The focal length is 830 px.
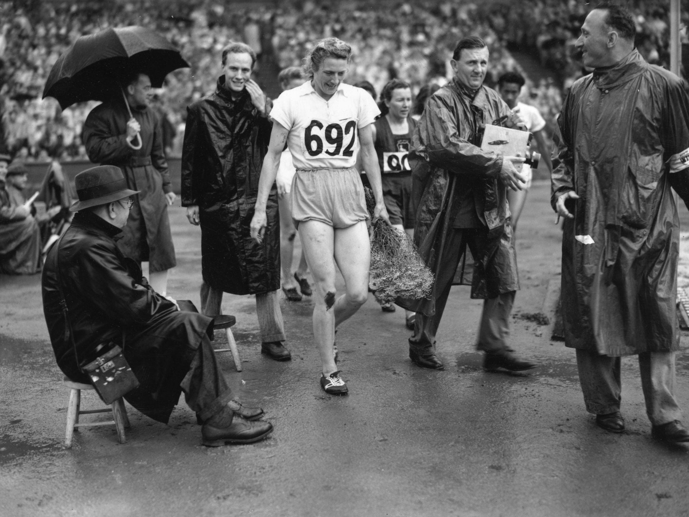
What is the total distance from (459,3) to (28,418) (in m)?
19.7

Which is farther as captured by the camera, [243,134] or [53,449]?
[243,134]

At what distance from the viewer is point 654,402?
4.13 meters

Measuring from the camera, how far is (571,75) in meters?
20.2

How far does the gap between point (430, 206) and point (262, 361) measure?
157 centimetres

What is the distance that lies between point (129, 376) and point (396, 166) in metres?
3.59

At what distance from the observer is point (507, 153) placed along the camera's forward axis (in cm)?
511

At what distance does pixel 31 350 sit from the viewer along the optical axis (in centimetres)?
616

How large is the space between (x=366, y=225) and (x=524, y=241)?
5.79 meters

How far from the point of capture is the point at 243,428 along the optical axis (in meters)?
4.21

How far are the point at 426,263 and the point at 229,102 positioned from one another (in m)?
1.75

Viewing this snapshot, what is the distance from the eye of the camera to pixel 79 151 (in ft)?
56.5

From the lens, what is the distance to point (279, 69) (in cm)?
2072

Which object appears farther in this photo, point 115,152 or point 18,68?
point 18,68

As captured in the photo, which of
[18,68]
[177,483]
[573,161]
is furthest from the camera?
[18,68]

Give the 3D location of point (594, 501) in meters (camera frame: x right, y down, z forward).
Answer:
(1.05, 1.02, 3.51)

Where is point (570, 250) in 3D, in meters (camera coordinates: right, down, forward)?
(1.18, -0.04, 4.35)

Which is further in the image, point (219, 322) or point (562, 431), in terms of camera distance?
point (219, 322)

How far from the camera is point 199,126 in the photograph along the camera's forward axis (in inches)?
223

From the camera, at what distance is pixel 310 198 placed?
4.88 meters

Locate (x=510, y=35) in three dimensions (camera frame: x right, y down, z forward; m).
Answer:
(4.27, -5.73, 21.42)

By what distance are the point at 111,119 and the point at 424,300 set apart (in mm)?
2747

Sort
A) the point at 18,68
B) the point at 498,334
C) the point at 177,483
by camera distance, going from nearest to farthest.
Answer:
1. the point at 177,483
2. the point at 498,334
3. the point at 18,68
